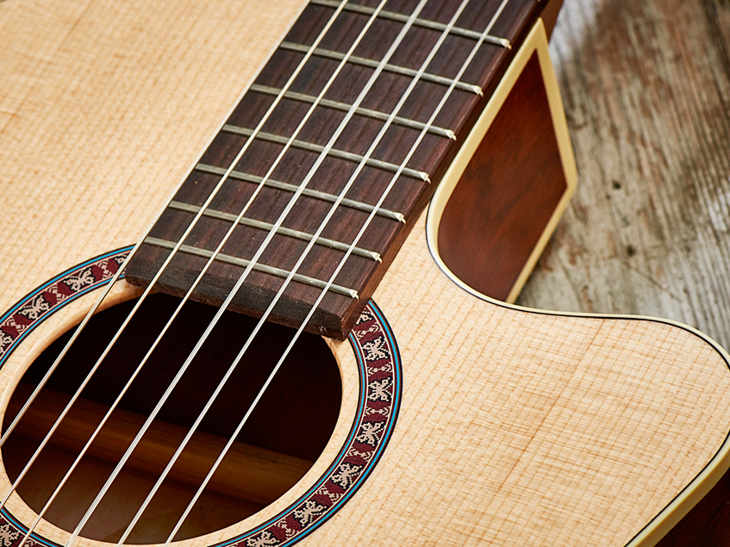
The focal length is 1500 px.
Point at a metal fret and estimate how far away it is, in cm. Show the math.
Location: (252, 264)
Endpoints: (141, 241), (359, 294)
Apparent size = sqrt((359 - 141)^2 + (294 - 241)^2) = 224 px
Real size: about 5.8 cm
Depth = focal length * real size / apparent size = 1500 * 5.8 / 224 = 38.8 cm
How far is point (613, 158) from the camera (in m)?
0.505
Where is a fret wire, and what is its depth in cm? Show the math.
Location: (277, 231)
Endpoints: (169, 203), (378, 255)
Apparent size = sqrt((378 - 169)^2 + (255 - 203)^2) = 215 px
Real size: about 5.7 cm
Depth = focal length * real size / apparent size = 1500 * 5.7 / 215 = 39.8 cm
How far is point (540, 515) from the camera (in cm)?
34.2
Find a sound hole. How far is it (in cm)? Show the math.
Location: (240, 469)
Endpoints: (2, 452), (341, 389)
Apparent size = sqrt((341 - 2)^2 + (452 - 389)^2) = 345 px
Real size: about 9.7 cm
Depth = focal length * real size / apparent size = 1500 * 9.7 / 345 = 42.2 cm
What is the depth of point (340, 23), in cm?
43.4
